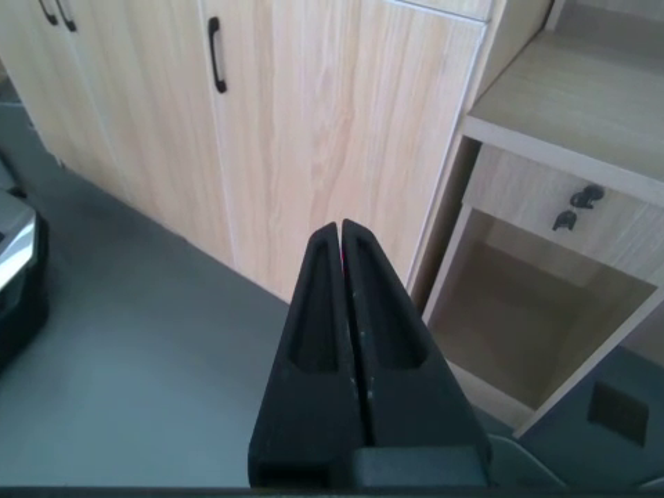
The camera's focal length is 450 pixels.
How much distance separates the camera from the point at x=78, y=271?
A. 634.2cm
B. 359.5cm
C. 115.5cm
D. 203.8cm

C

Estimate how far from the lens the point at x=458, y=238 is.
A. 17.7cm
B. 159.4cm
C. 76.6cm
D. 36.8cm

C

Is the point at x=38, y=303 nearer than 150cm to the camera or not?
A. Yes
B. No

A

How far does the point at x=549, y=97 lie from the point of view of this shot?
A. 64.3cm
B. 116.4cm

A

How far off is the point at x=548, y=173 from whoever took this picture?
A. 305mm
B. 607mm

B

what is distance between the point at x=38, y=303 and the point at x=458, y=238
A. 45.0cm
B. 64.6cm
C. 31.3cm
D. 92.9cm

D

